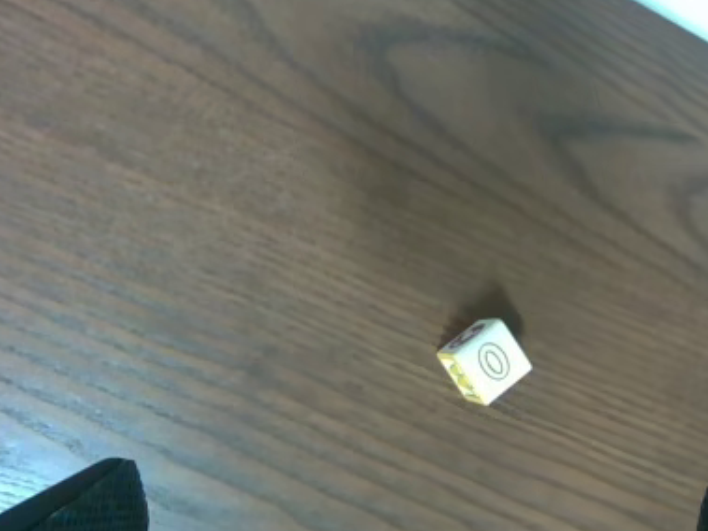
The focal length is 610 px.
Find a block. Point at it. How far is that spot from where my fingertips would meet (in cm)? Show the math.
Where the fingertips would meet: pixel (411, 494), depth ≈ 9.5 cm
Block: pixel (484, 361), depth ≈ 29.2 cm
Ahead = object depth - fingertip depth = 29.2 - 9.5 = 19.7 cm
Right of the fingertips ≈ 3.3 cm
Down from the fingertips ≈ 0.6 cm
Distance = √(ahead² + right² + down²) = √(19.7² + 3.3² + 0.6²) = 20.0 cm
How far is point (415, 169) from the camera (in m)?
0.322
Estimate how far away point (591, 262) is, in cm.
34.6
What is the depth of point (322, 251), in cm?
30.4
